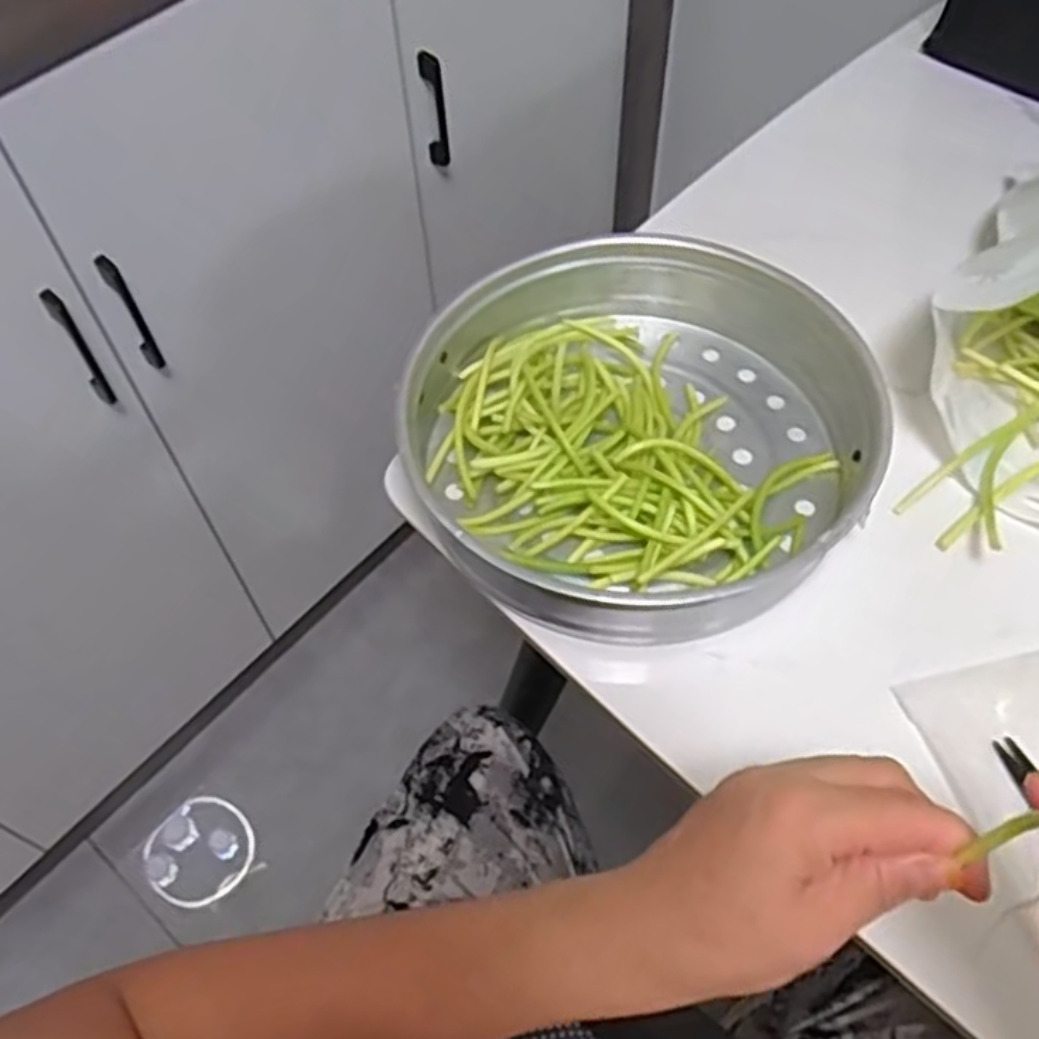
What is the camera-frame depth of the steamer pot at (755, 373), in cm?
52.4
